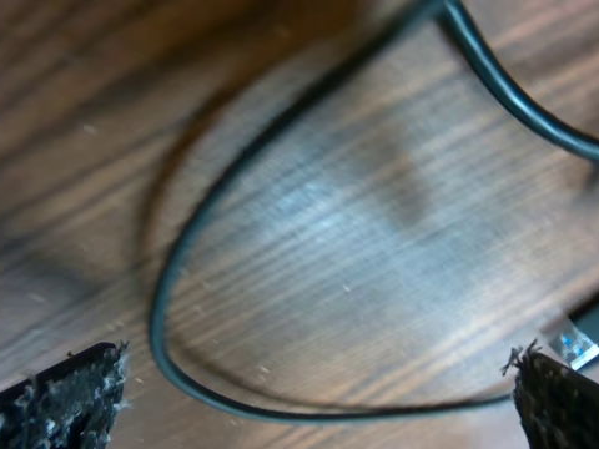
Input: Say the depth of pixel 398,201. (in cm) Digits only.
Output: 10.2
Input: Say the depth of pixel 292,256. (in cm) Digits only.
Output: 10.8
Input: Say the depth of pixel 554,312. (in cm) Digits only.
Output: 14.5
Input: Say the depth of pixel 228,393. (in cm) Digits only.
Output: 14.3
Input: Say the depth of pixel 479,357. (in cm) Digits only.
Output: 15.6
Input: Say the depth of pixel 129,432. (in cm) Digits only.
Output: 14.8
